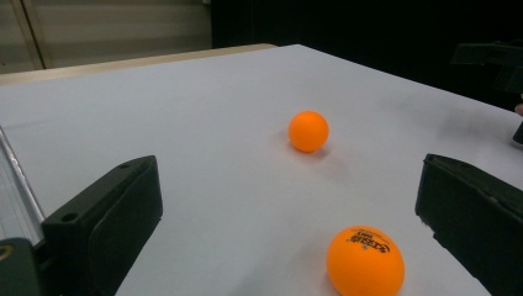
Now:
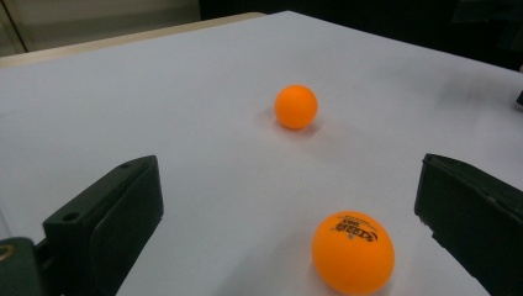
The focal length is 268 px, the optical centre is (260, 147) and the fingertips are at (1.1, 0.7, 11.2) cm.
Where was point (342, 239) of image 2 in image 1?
[357, 249]
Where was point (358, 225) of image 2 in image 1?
[371, 237]
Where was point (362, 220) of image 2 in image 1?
[375, 233]
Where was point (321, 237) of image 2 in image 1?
[336, 247]
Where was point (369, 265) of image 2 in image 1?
[382, 275]
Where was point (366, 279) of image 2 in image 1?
[379, 288]
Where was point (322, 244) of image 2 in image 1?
[338, 254]
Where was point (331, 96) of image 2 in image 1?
[339, 124]
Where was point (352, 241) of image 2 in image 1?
[366, 251]
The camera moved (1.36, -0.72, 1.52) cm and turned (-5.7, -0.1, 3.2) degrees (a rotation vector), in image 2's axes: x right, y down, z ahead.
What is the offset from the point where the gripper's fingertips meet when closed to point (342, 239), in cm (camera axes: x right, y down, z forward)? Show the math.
In image 1: (357, 249)
Lens distortion: small
Without the rotation = (357, 249) rotated by (5.7, 0.1, -3.2) degrees = (359, 214)
Shift in y = 214 - 239 = -25 px
Pixels from centre = 214 - 147 = 67 px
Depth = (focal length * move down - pixels from centre * move ahead) / shift = (268 * (-0.72) - 67 * 1.52) / (-25) = (-192.96 - 101.84) / (-25) = -294.8 / (-25) = 11.8 cm
Right of the camera = (x - centre x) * depth / focal length = (342 - 260) * 11.8 / 268 = 3.6 cm
Down from the camera = (y - centre y) * depth / focal length = (239 - 147) * 11.8 / 268 = 4.1 cm
From the fingertips = (right, down, depth) - fingertips = (3.6, 4.1, 11.8) - (1.1, 0.7, 11.2) = (2.5, 3.4, 0.6) cm
Between the fingers? no
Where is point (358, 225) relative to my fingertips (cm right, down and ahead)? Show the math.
In image 1: (371, 237)
Lens distortion: small
Without the rotation = (371, 237) rotated by (5.7, 0.1, -3.2) degrees = (373, 202)
Shift in y = 202 - 225 = -23 px
Pixels from centre = 202 - 147 = 55 px
Depth = (focal length * move down - pixels from centre * move ahead) / shift = (268 * (-0.72) - 55 * 1.52) / (-23) = (-192.96 - 83.6) / (-23) = -276.56 / (-23) = 12.0 cm
Right of the camera = (x - centre x) * depth / focal length = (358 - 260) * 12.0 / 268 = 4.4 cm
Down from the camera = (y - centre y) * depth / focal length = (225 - 147) * 12.0 / 268 = 3.5 cm
From the fingertips = (right, down, depth) - fingertips = (4.4, 3.5, 12.0) - (1.1, 0.7, 11.2) = (3.3, 2.8, 0.8) cm
Between the fingers? no
